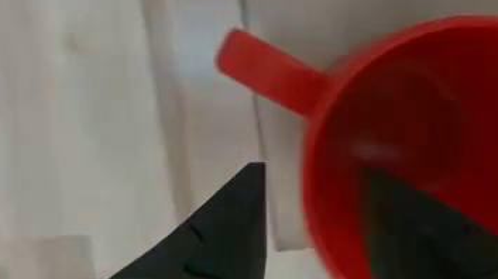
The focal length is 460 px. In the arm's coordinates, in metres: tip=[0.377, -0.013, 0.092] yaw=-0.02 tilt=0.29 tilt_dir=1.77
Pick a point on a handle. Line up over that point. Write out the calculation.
Handle: at (254, 62)
Spot straight below the gripper: (322, 178)
Error right in the picture ≈ -0.020 m
Error up in the picture ≈ 0.029 m
Picture right, in the arm's axes = (cos(yaw), sin(yaw)) = (cos(-0.02), sin(-0.02)) = (1.000, -0.020)
Picture up, in the arm's axes = (-sin(yaw), cos(yaw)) = (0.020, 1.000)
Move = error right × picture right + error up × picture up = -0.020 × (1.000, -0.020) + 0.029 × (0.020, 1.000) = (-0.019, 0.029) m
Target = tip + move = (0.377, -0.013) + (-0.019, 0.029) = (0.358, 0.016) m
Length of the move = √((-0.019)² + 0.029²) = 0.035 m
Already lined up (within 0.02 m)? 0.035 ≥ 0.02, so no
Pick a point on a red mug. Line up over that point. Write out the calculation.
Red mug: at (473, 106)
Spot straight below the gripper: (322, 178)
Error right in the picture ≈ 0.058 m
Error up in the picture ≈ 0.013 m
Picture right, in the arm's axes = (cos(yaw), sin(yaw)) = (cos(-0.02), sin(-0.02)) = (1.000, -0.020)
Picture up, in the arm's axes = (-sin(yaw), cos(yaw)) = (0.020, 1.000)
Move = error right × picture right + error up × picture up = 0.058 × (1.000, -0.020) + 0.013 × (0.020, 1.000) = (0.058, 0.012) m
Target = tip + move = (0.377, -0.013) + (0.058, 0.012) = (0.435, -0.001) m
Length of the move = √(0.058² + 0.012²) = 0.059 m
Already lined up (within 0.02 m)? 0.059 ≥ 0.02, so no
